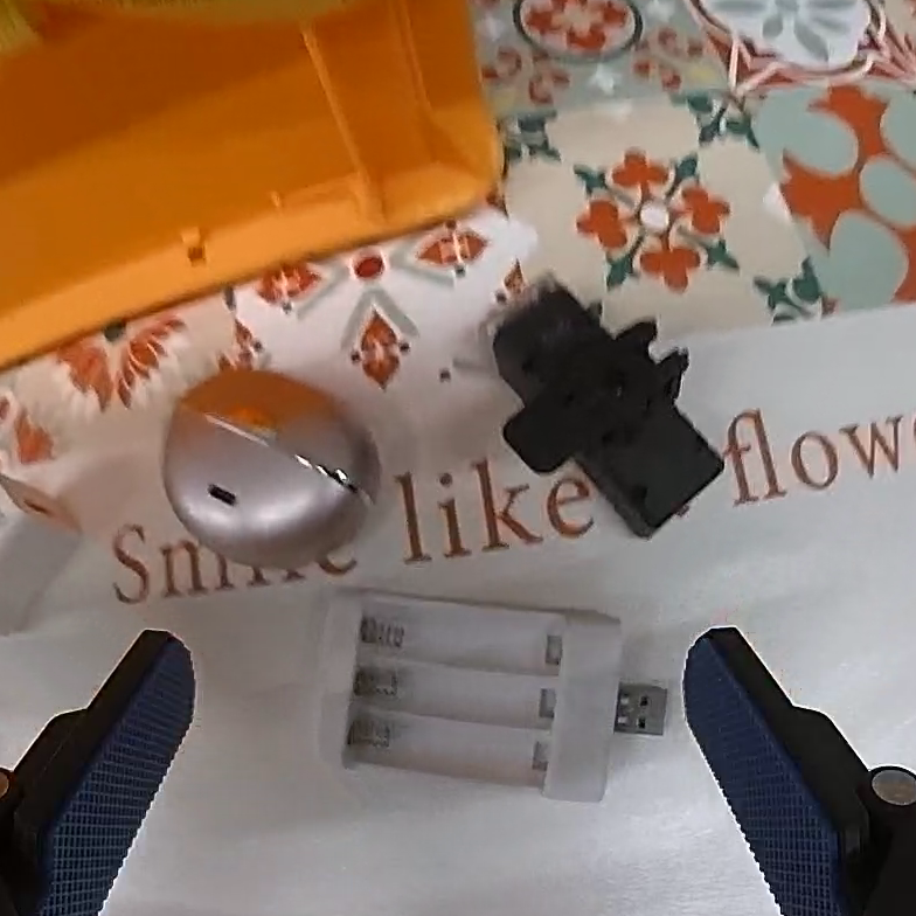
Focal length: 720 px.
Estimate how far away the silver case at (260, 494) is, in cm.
18.9
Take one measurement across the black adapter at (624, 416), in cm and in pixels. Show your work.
True size ≈ 6.8 cm
Opposite edges: (493, 334), (719, 476)
Size in the image = sqrt((719 - 493)^2 + (476 - 334)^2) = 267 px
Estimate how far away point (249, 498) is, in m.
0.18
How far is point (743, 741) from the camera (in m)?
0.09
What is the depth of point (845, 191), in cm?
20.7
